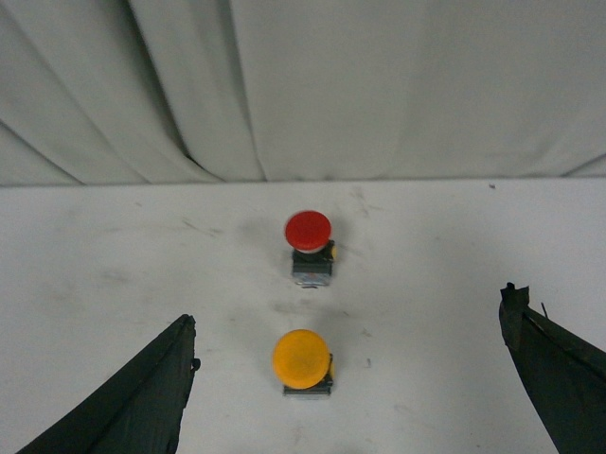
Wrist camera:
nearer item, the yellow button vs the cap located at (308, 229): the yellow button
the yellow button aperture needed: 1.5 inches
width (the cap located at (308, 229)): 1.4 inches
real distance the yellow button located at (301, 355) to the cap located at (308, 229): 4.0 inches
